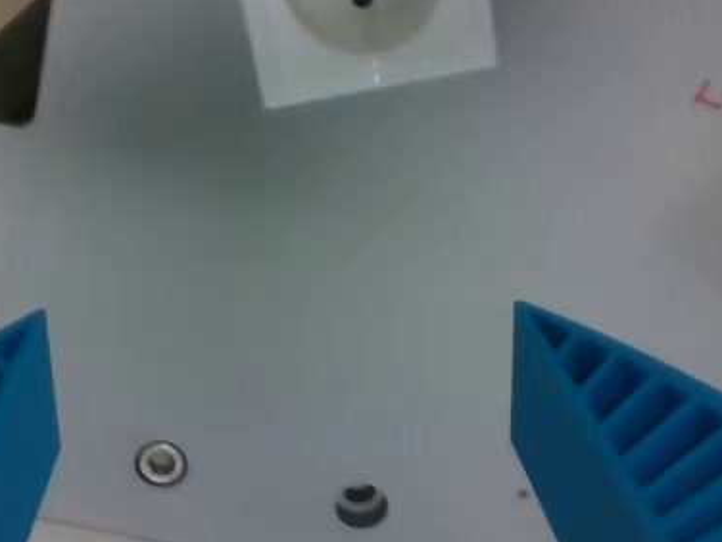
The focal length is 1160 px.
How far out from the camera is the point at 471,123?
353 mm

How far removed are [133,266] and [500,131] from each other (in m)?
0.12

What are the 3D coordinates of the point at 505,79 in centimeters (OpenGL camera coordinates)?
(4.2, 5.6, -34.8)

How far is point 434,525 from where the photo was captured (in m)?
0.41

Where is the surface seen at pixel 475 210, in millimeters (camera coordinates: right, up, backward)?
(35, 19, -364)

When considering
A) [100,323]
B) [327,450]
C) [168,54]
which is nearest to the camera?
[168,54]

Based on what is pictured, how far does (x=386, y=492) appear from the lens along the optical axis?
40.1cm

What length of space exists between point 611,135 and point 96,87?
6.07 inches

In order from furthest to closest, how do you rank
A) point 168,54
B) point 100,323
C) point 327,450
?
1. point 327,450
2. point 100,323
3. point 168,54

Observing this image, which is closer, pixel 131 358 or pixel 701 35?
pixel 701 35

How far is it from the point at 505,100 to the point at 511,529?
0.499 feet

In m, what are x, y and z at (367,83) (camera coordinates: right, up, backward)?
(0.002, 0.047, -0.295)

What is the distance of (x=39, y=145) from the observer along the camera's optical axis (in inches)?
13.56

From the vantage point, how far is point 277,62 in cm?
29.3

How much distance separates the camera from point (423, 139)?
0.35 metres

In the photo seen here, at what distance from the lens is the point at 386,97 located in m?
0.35

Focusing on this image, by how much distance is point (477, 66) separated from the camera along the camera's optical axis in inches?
11.74

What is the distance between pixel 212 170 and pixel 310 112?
0.04m

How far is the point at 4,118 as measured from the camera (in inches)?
13.40

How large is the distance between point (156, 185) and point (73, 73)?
0.04 m

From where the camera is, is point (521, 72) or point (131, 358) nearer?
point (521, 72)

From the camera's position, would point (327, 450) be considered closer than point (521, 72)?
No

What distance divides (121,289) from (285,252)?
5.3cm
